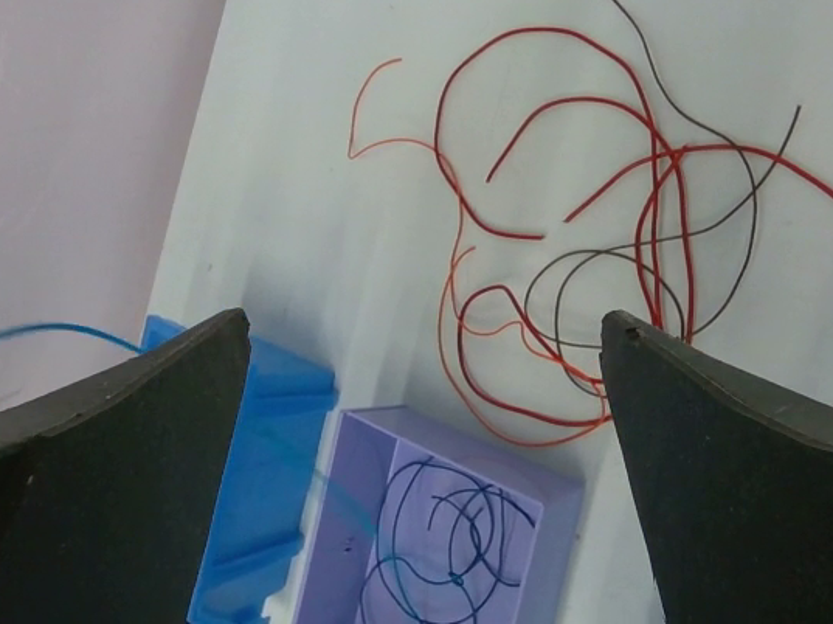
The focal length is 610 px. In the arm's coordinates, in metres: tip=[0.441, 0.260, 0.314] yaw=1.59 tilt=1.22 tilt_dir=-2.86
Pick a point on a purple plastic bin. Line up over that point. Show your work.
Purple plastic bin: pixel (411, 477)
Spot straight below the gripper: (696, 373)
Offset right in the image ≈ -0.224 m
Offset up in the image ≈ -0.075 m
Image right, in the arm's axes = (cos(yaw), sin(yaw)) = (cos(1.59), sin(1.59)) = (-0.019, 1.000)
Image up, in the arm's axes = (-sin(yaw), cos(yaw)) = (-1.000, -0.019)
Move = offset right × image right + offset up × image up = -0.224 × (-0.019, 1.000) + (-0.075) × (-1.000, -0.019) = (0.079, -0.223) m
Goal = tip + move = (0.441, 0.260) + (0.079, -0.223) = (0.520, 0.037) m
Length of the move = √(0.079² + (-0.223)²) = 0.237 m
Lined up already (within 0.02 m)? 0.237 ≥ 0.02, so no
